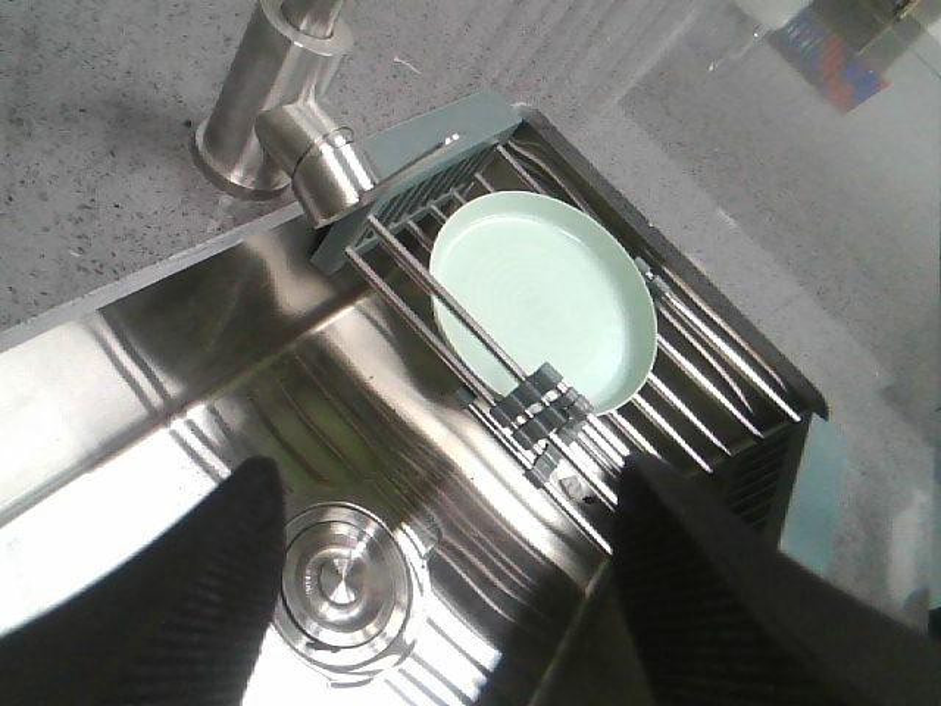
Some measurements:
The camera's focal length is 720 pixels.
How far should the hand move laterally to line up with the plate, in metres?
Answer: right by 0.074
Report the depth value at the plate. Use metres. Digits only.
Answer: 0.547
